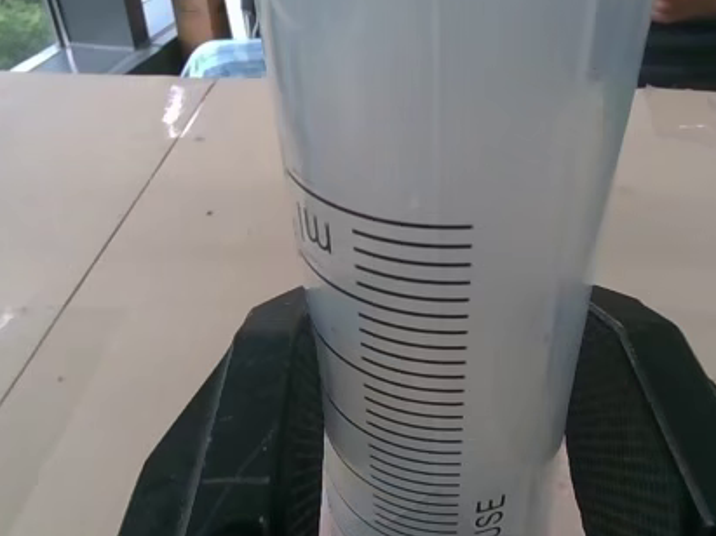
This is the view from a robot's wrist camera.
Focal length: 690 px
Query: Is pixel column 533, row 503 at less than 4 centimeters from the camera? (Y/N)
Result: N
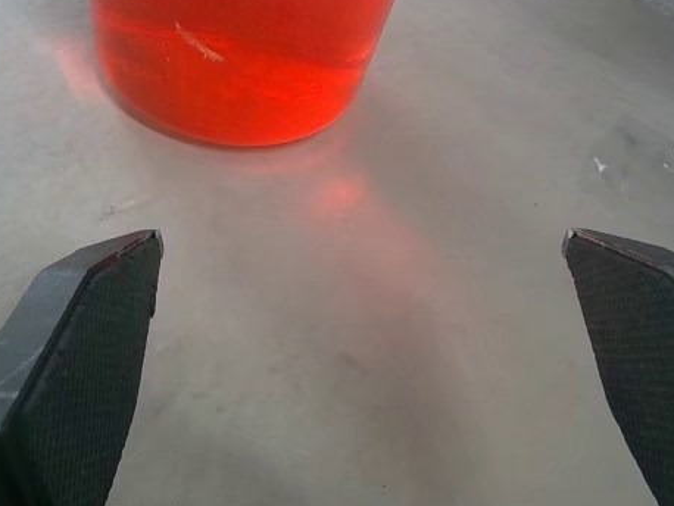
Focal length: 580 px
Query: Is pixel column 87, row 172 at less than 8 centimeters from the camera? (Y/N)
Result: N
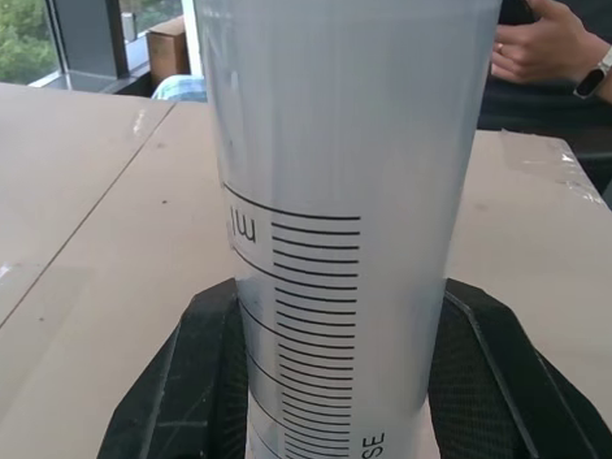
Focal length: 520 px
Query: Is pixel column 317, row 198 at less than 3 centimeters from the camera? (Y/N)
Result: N
